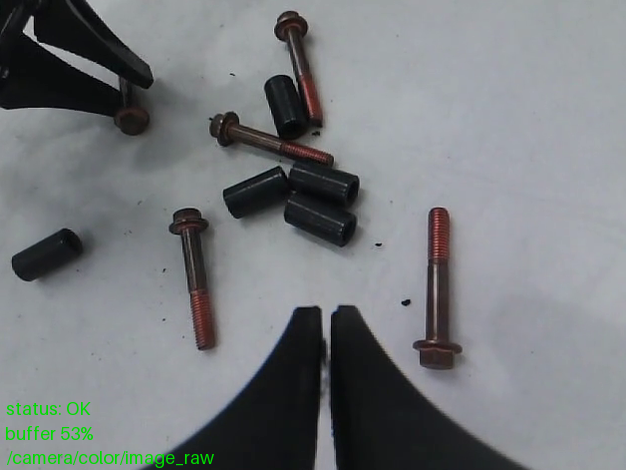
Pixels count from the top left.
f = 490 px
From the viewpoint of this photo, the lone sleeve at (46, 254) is 11.0 in away.
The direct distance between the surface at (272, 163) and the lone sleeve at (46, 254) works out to 5.4 in.
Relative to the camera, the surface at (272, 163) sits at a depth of 11.0 in.
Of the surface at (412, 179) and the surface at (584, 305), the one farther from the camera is the surface at (412, 179).
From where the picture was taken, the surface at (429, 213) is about 9.5 in away.
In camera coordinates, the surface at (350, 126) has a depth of 10.8 in.
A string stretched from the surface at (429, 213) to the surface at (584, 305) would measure 3.0 in.
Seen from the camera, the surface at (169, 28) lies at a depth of 13.2 in.
